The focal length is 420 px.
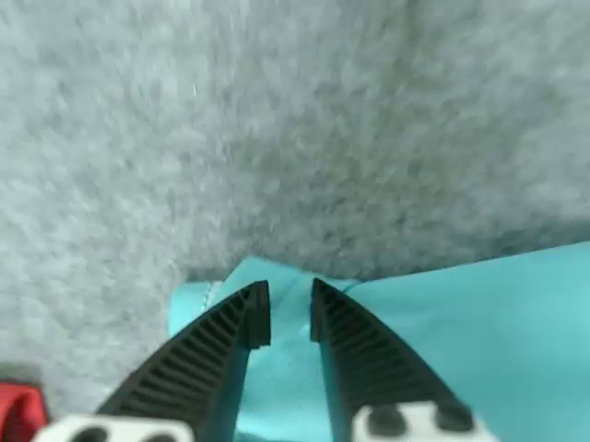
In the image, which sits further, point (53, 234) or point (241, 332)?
point (53, 234)

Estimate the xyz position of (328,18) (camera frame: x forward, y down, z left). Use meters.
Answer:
(0.133, -0.065, -0.011)

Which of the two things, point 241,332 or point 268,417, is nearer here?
point 241,332

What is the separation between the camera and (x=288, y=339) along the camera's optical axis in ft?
0.444

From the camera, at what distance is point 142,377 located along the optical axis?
8.8 cm

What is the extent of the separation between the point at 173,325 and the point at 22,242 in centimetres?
6.2

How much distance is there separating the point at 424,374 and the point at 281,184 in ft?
0.245

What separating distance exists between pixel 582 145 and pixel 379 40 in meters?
0.072

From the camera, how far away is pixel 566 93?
0.130 metres

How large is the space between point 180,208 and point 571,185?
0.127 meters

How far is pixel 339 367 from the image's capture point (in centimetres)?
9.3

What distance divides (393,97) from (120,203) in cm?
9.8

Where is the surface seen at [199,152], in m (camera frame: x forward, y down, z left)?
(0.140, -0.023, 0.031)

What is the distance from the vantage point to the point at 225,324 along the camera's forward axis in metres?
0.109

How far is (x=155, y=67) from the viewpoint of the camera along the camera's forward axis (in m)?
0.138

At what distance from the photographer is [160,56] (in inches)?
5.43

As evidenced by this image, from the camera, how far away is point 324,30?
0.439 ft

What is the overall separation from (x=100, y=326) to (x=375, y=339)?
100 mm

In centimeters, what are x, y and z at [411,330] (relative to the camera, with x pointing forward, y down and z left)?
(13.1, 3.4, -3.7)

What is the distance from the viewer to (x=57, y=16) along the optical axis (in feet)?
0.457

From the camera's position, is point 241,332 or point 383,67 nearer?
point 241,332
